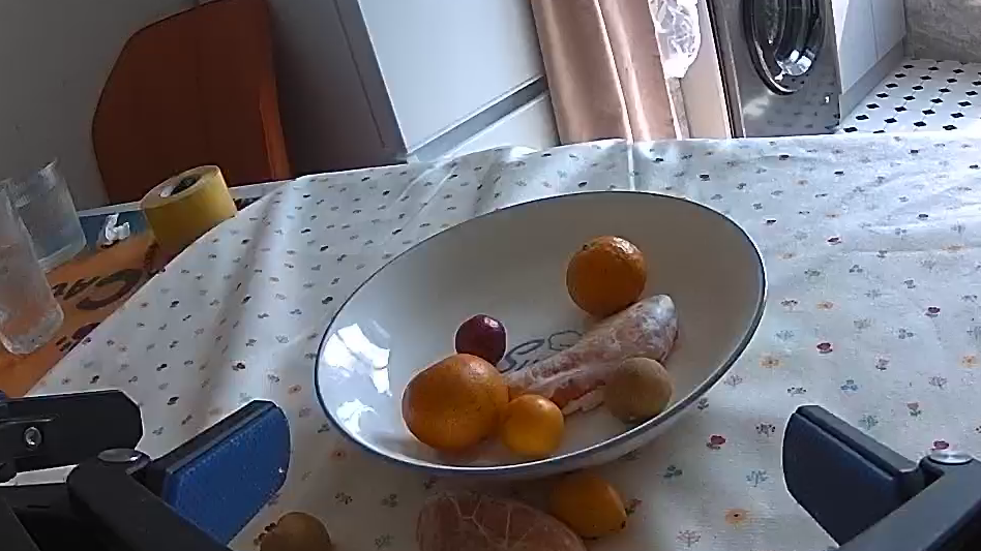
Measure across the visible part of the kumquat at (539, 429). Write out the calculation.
Actual size ≈ 2.4 cm
Opposite edges: (503, 417), (562, 437)
Apparent size = √((562 − 503)² + (437 − 417)²) = 62 px
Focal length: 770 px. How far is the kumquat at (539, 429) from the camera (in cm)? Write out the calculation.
Depth = focal length × actual size / apparent size = 770 × 2.4 / 62 = 29.8 cm
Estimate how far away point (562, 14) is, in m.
1.305
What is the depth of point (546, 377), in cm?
32.2
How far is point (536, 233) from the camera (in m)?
0.424
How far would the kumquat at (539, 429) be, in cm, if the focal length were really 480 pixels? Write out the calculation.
Depth = focal length × actual size / apparent size = 480 × 2.4 / 62 = 18.6 cm
